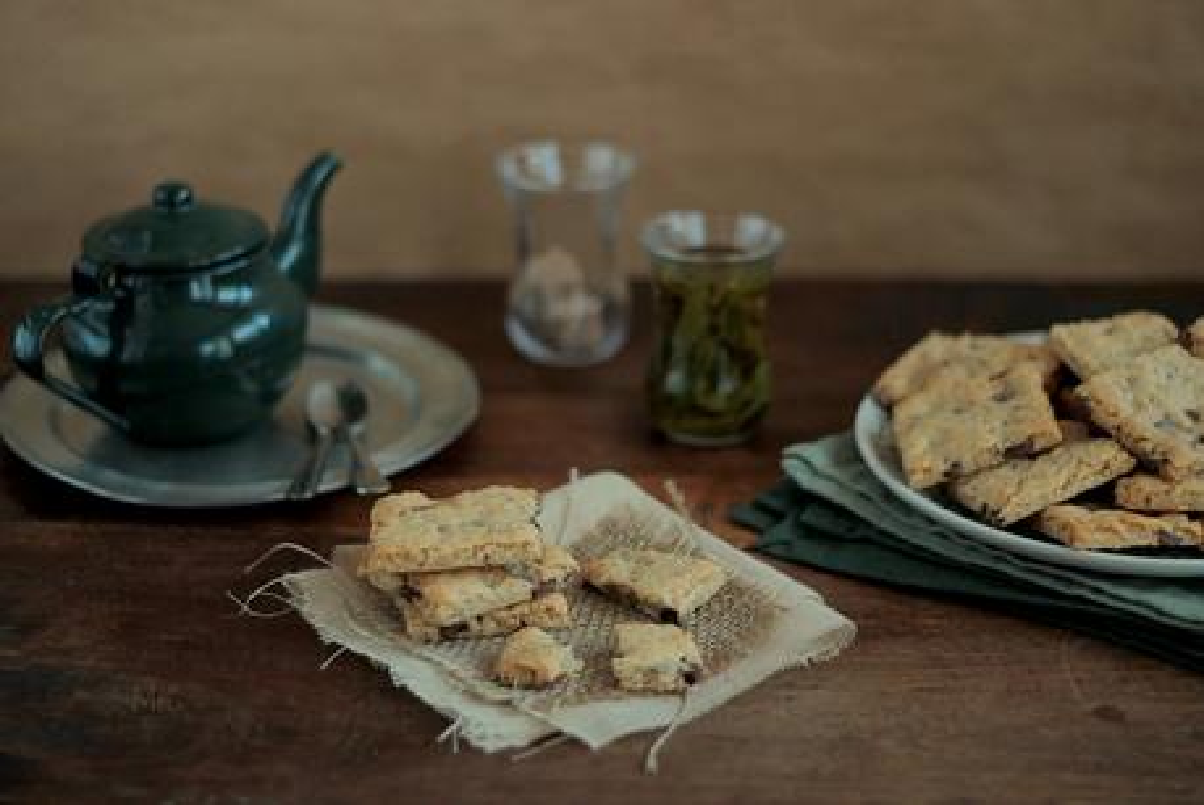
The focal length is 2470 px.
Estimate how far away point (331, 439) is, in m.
1.094
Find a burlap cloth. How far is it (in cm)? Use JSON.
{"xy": [591, 698], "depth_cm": 90.5}
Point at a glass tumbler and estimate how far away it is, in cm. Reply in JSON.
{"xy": [709, 323], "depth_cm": 110.2}
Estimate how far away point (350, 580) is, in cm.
98.3
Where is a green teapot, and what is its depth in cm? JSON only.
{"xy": [184, 313], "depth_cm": 105.3}
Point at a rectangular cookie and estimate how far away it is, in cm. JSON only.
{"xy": [536, 572], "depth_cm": 95.4}
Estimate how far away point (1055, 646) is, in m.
0.947
